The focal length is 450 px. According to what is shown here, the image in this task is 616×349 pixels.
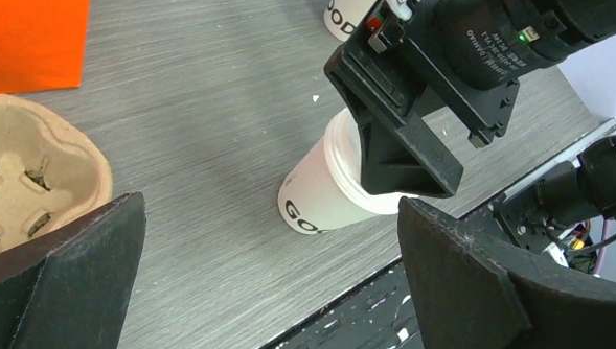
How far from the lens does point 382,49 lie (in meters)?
0.225

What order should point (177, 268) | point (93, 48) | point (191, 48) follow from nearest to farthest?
point (177, 268), point (93, 48), point (191, 48)

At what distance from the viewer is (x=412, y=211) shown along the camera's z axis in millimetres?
137

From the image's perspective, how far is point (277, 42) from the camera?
509 millimetres

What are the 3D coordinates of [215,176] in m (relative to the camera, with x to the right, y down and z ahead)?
(-0.085, 0.001, 0.410)

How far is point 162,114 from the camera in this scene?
40.7cm

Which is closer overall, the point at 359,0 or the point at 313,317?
the point at 313,317

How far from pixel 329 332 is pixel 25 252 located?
1.132 ft

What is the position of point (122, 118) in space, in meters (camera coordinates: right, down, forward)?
(-0.164, -0.049, 0.387)

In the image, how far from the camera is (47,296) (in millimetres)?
84

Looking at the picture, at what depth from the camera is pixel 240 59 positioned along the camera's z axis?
474mm

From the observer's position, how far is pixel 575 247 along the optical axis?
23.98 inches

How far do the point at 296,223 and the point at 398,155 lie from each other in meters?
0.167

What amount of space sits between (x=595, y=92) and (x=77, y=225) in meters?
0.891

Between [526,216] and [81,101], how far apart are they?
1.710 feet

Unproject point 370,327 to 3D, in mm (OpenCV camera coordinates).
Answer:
(56, 140, 426)

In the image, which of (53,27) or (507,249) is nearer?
(507,249)

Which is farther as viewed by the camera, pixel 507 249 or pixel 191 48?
pixel 191 48

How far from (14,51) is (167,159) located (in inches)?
5.69

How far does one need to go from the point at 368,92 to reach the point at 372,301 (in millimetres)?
270

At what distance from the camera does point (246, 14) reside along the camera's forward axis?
50.3cm

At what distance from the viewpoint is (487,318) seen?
91mm

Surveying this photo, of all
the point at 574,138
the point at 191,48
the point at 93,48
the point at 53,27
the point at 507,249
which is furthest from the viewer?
the point at 574,138
